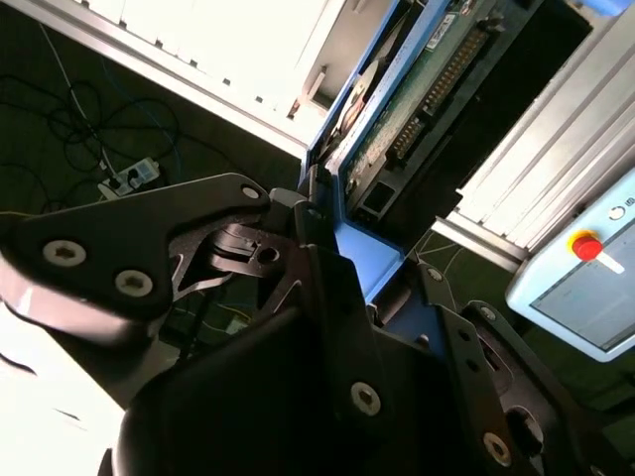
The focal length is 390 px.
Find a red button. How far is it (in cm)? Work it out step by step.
Pixel: (587, 247)
Edge pixels: (578, 238), (597, 257)
Size in pixels = sqrt((597 - 578)**2 + (257 - 238)**2) = 27 px
Actual size ~ 3.1 cm
Distance = focal length * actual size / size in pixels = 390 * 3.1 / 27 = 44.8 cm
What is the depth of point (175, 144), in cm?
131.8
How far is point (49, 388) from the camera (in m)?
0.071
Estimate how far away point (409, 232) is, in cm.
12.8
